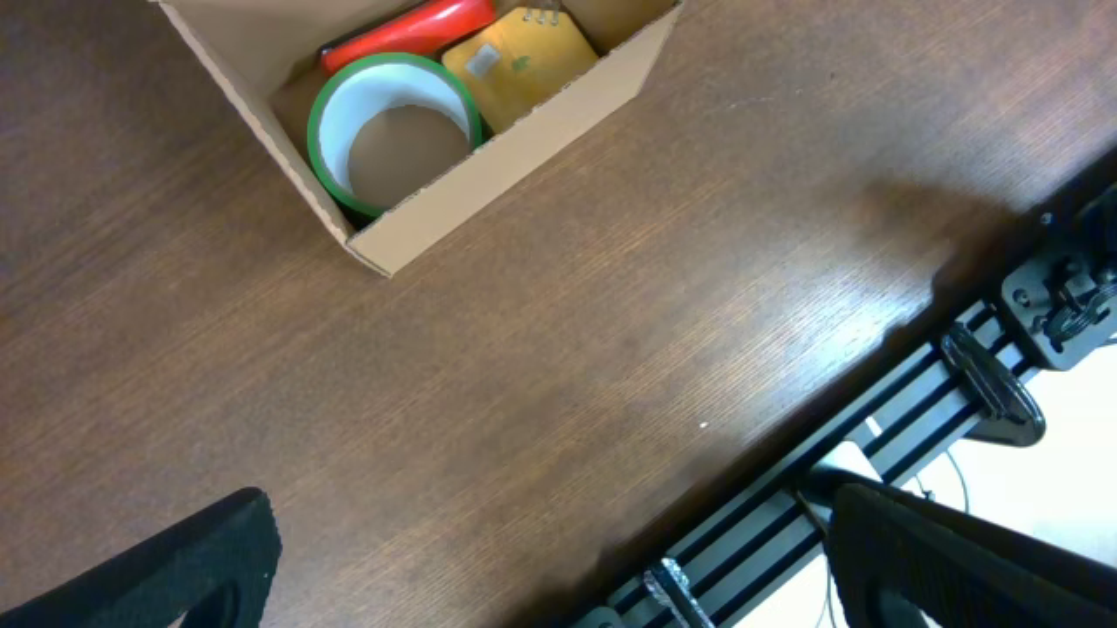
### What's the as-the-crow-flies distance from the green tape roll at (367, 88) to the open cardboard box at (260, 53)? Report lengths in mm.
59 millimeters

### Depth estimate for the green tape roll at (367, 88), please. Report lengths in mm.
313 millimeters

